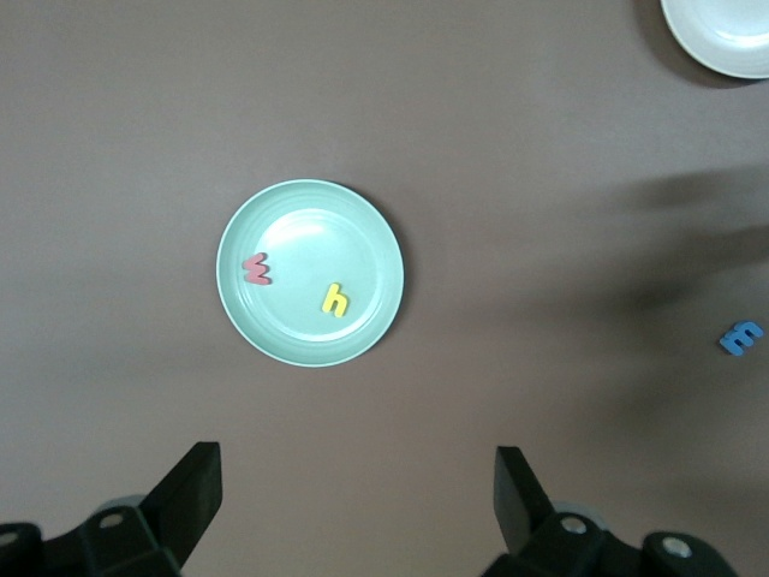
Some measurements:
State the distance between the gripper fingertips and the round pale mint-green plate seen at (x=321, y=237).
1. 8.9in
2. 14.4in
2
